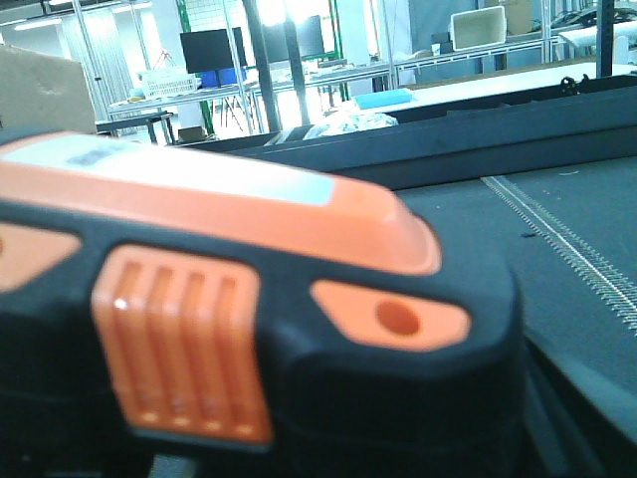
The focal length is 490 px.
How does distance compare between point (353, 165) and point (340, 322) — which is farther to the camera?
point (353, 165)

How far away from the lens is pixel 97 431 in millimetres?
71

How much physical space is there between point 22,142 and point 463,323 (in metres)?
0.084

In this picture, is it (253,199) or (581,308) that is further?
(581,308)

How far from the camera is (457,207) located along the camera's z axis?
578 millimetres

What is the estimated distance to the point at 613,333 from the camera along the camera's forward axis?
0.310 metres

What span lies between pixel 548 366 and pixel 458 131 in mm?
607

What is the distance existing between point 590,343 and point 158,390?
30.7 centimetres

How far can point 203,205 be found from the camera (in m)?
0.076

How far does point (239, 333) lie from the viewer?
78 mm

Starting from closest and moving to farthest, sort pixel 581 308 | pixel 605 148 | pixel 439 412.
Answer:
pixel 439 412, pixel 581 308, pixel 605 148

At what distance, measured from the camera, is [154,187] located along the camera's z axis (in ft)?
0.257

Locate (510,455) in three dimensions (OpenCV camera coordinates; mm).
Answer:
(32, 38, 82)

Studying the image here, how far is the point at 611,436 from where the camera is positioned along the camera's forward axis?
7.5cm

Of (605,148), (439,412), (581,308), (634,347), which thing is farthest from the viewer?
(605,148)

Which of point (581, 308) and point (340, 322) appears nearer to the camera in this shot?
point (340, 322)

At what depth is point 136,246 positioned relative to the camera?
69 mm

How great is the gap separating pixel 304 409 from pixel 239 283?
0.018 m

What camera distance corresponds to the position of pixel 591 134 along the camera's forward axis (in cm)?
64.5

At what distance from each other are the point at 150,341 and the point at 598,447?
0.066 metres

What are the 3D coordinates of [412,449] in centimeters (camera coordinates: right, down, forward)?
(1.2, 2.9, 6.3)

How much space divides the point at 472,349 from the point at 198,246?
4.5cm

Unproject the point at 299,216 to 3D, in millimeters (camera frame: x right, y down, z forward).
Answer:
(-3, -1, 76)
